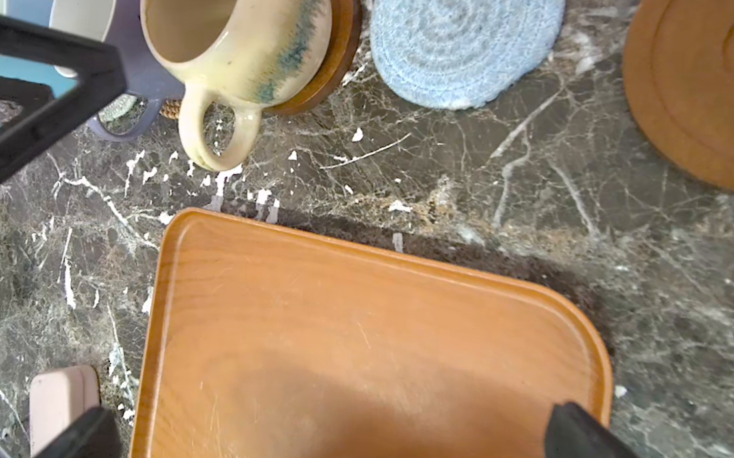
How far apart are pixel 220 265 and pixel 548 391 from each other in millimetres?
225

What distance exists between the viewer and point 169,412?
354 millimetres

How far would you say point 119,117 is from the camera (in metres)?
0.405

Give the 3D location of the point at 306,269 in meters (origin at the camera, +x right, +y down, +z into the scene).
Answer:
(-0.041, 0.024, 0.295)

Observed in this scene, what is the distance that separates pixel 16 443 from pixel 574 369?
0.553 m

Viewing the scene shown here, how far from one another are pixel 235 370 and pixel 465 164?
207 millimetres

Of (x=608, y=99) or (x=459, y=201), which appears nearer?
(x=608, y=99)

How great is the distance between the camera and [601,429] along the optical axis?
91 mm

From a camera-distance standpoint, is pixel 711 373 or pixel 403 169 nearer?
pixel 711 373

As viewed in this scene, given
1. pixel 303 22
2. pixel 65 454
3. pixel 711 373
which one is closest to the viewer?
pixel 65 454

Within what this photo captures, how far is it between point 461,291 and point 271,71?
15.0cm

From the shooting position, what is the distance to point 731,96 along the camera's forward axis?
191 mm

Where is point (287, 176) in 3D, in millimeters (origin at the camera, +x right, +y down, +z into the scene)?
(-57, -36, 308)

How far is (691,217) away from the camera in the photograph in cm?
20.6

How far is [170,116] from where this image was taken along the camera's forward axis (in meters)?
0.361

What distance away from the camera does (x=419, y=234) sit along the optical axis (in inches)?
10.35

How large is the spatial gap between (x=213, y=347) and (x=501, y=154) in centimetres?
23.8

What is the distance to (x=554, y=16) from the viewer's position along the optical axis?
8.77 inches

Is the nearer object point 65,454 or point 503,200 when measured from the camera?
point 65,454

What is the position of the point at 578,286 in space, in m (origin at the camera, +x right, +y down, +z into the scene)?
(0.098, 0.024, 0.226)

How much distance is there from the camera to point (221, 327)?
33.1 centimetres

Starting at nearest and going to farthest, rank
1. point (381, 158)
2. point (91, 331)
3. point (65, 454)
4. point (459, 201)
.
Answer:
point (65, 454)
point (459, 201)
point (381, 158)
point (91, 331)

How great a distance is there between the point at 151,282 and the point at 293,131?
0.184 m
